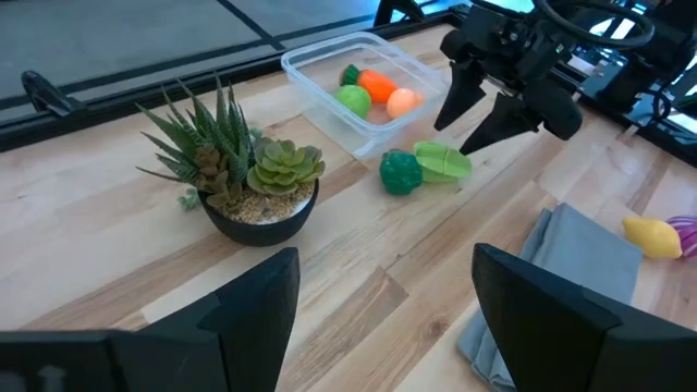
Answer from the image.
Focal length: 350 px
In the photo, is the green pepper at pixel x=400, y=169 further right or further left than the potted plant?
right
Does a forward translation of 0.11 m leave the gripper's fingertips short of the point level with the green pepper?
yes
